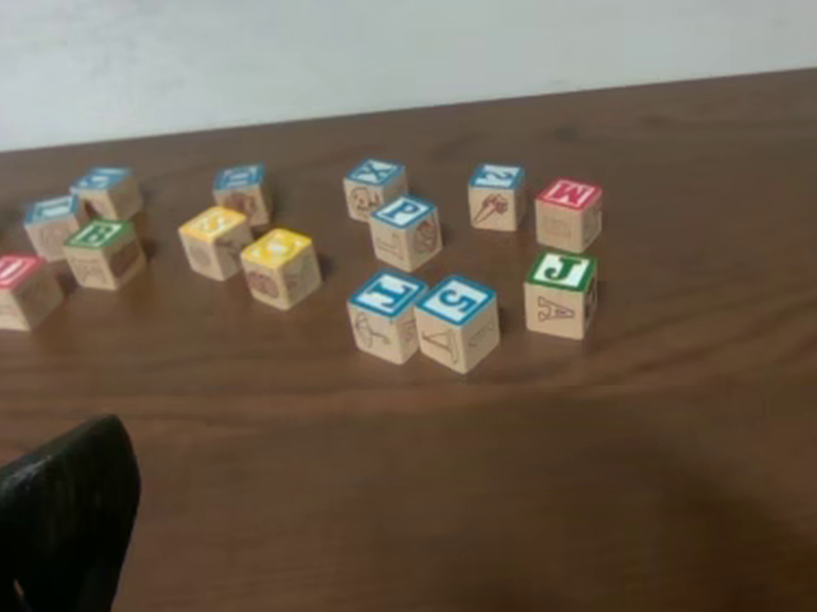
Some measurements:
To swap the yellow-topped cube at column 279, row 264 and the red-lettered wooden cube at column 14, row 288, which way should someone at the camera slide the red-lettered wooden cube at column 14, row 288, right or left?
right
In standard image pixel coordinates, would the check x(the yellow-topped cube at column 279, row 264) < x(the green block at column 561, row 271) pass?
yes
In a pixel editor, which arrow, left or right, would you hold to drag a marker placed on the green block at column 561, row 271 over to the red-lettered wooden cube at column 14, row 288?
left
